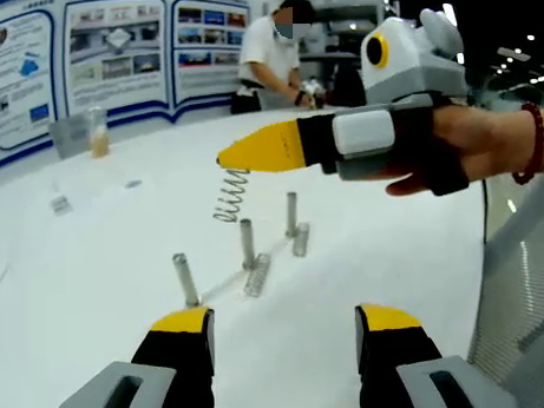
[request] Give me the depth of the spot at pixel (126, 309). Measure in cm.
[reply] approx. 20.3cm
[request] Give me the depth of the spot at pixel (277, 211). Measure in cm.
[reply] approx. 37.4cm
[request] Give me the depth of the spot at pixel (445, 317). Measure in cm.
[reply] approx. 17.8cm
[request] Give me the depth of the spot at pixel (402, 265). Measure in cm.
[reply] approx. 25.3cm
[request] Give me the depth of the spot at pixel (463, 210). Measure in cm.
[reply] approx. 34.9cm
